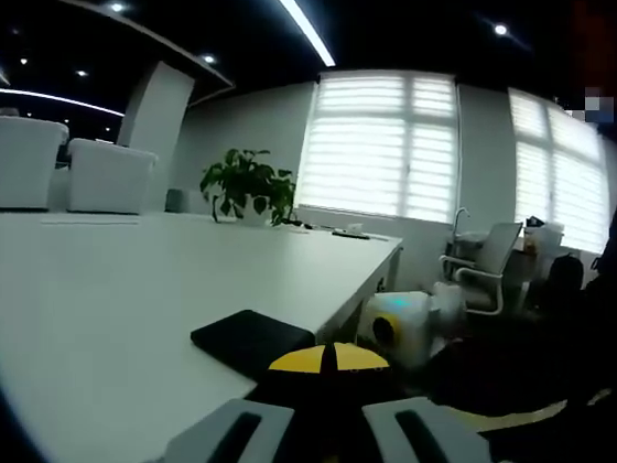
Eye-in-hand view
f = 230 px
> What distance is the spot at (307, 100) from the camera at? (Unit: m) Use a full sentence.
The camera sees the spot at (307, 100) at a depth of 2.60 metres.
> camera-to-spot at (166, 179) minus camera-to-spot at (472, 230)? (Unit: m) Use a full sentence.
The spot at (166, 179) is farther from the camera than the spot at (472, 230) by 0.72 metres.
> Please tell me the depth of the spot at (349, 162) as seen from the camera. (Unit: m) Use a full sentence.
As far as I can tell, the spot at (349, 162) is 2.45 metres from the camera.
